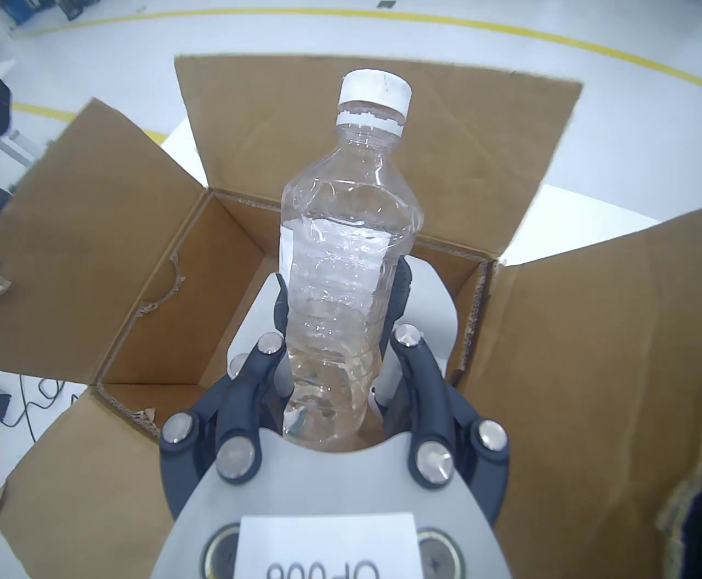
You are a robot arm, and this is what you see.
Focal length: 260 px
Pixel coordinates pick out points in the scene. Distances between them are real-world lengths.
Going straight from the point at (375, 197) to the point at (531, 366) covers 133 mm.
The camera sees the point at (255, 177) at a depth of 259 mm.
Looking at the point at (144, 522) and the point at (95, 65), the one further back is the point at (95, 65).
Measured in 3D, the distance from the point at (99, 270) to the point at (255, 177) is 163 mm.
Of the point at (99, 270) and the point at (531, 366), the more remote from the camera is the point at (99, 270).
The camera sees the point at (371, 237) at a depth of 97 mm.
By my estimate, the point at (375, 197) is 98 mm from the camera.
